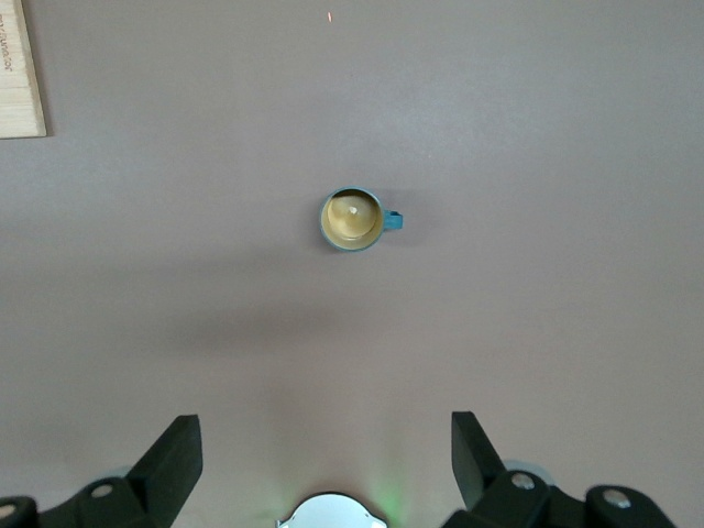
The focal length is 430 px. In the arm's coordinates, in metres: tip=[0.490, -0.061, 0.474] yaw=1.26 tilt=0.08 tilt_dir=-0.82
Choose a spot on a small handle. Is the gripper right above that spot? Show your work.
Small handle: pixel (392, 219)
Spot straight below the gripper: (356, 249)
Gap right in the image ≈ 0.050 m
Gap up in the image ≈ 0.041 m
Image right, in the arm's axes = (cos(yaw), sin(yaw)) = (cos(1.26), sin(1.26)) = (0.306, 0.952)
Image up, in the arm's axes = (-sin(yaw), cos(yaw)) = (-0.952, 0.306)
Move = gap right * image right + gap up * image up = 0.050 * (0.306, 0.952) + 0.041 * (-0.952, 0.306) = (-0.024, 0.060) m
Goal = tip + move = (0.490, -0.061) + (-0.024, 0.060) = (0.466, -0.001) m
Length of the move = sqrt((-0.024)^2 + 0.060^2) = 0.065 m
Lined up (within 0.02 m)? 0.065 >= 0.02, so no
